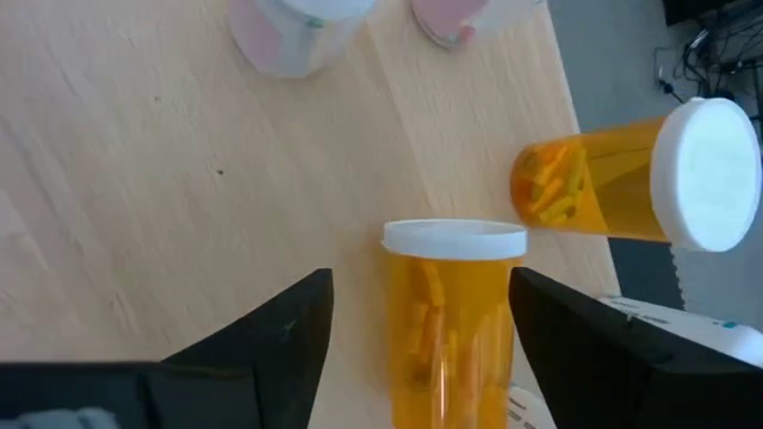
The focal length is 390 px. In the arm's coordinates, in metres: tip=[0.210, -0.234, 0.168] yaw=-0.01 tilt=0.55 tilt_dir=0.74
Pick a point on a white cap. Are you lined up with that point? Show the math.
White cap: pixel (706, 155)
Going straight down, the gripper lands at: (414, 280)
Error right in the picture ≈ 0.074 m
Error up in the picture ≈ 0.037 m
Picture right, in the arm's axes = (cos(yaw), sin(yaw)) = (cos(-0.01), sin(-0.01)) = (1.000, -0.010)
Picture up, in the arm's axes = (-sin(yaw), cos(yaw)) = (0.010, 1.000)
Move = error right · picture right + error up · picture up = 0.074 · (1.000, -0.010) + 0.037 · (0.010, 1.000) = (0.074, 0.036) m
Goal = tip + move = (0.210, -0.234) + (0.074, 0.036) = (0.284, -0.198) m
Distance to move = √(0.074² + 0.036²) = 0.082 m
Lined up (within 0.02 m)? 0.082 ≥ 0.02, so no
